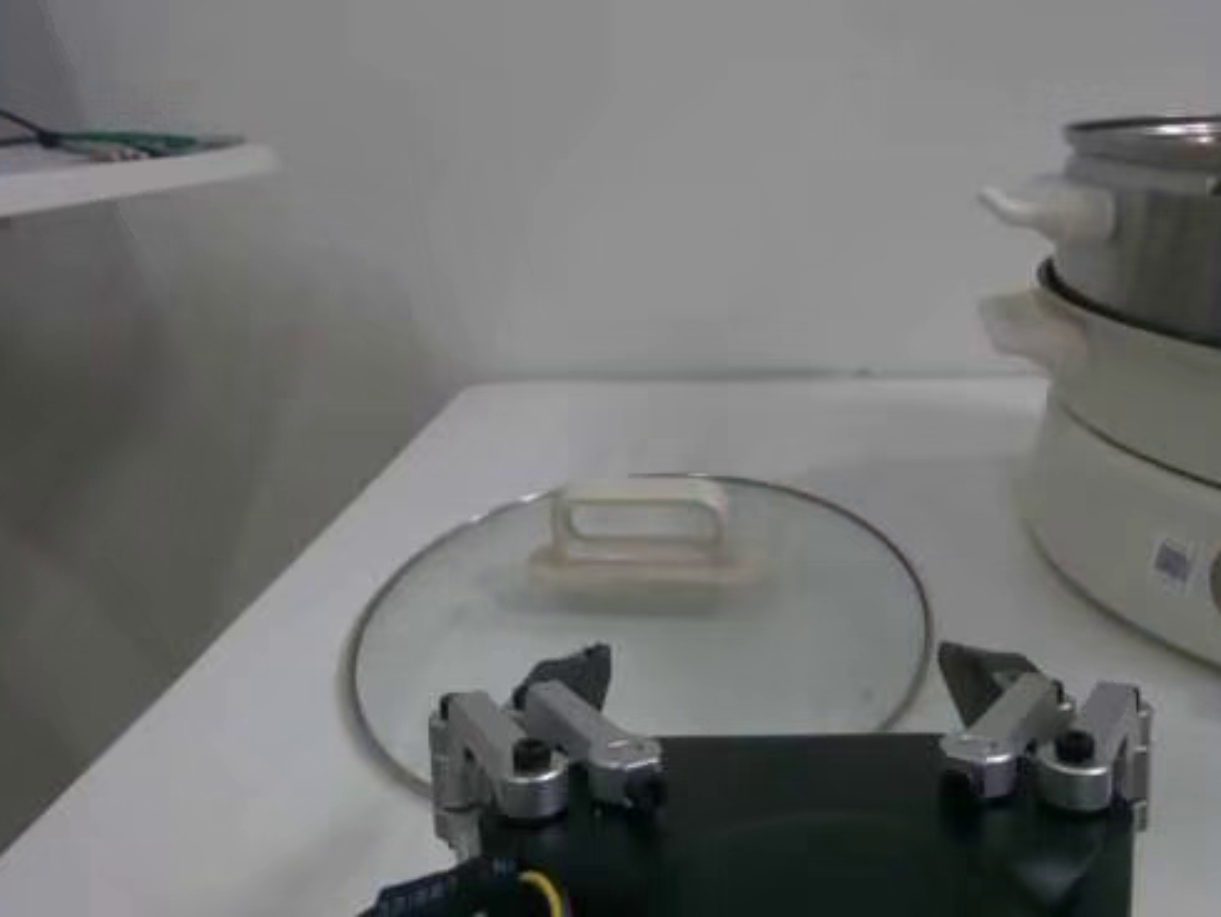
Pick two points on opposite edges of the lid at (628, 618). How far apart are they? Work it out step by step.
Physical size: about 28.5 cm
Endpoints: (351, 653), (919, 583)
Size in pixels = sqrt((919 - 351)^2 + (653 - 583)^2) = 572 px
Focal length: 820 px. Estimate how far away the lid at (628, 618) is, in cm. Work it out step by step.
Distance = focal length * physical size / size in pixels = 820 * 28.5 / 572 = 40.9 cm
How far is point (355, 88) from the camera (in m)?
0.650
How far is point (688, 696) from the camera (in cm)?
35.9
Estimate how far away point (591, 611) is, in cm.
41.4
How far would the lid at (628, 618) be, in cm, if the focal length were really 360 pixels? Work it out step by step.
Distance = focal length * physical size / size in pixels = 360 * 28.5 / 572 = 17.9 cm
